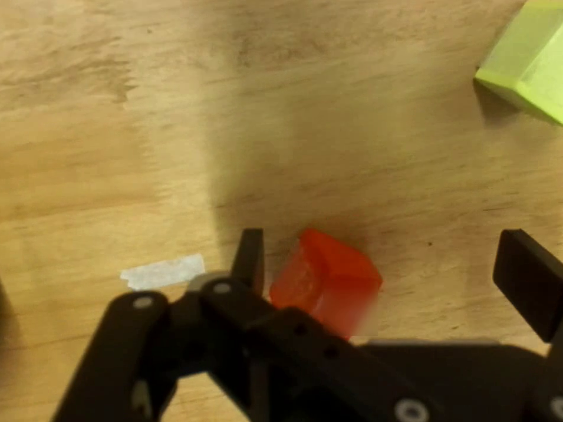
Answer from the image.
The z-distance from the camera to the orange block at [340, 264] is 0.171 metres.
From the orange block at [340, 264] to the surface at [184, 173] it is 0.081 metres.
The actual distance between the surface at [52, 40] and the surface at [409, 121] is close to 0.152 metres.
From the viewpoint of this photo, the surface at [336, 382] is 0.074 metres away.
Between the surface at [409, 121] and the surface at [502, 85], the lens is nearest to the surface at [502, 85].
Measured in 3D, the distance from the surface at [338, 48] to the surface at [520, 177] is 0.099 metres.
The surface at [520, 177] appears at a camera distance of 0.189 metres.
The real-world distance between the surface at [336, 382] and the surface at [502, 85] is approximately 0.136 metres.
